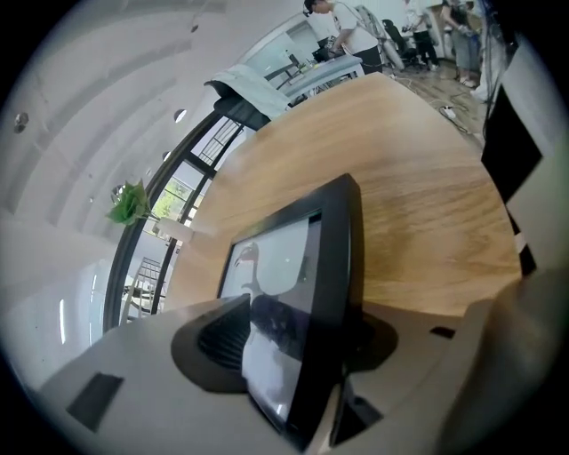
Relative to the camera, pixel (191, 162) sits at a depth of 628 mm.
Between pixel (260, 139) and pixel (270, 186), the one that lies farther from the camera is pixel (260, 139).
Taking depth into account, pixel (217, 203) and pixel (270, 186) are 240 mm apart.
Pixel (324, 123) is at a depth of 237 mm.
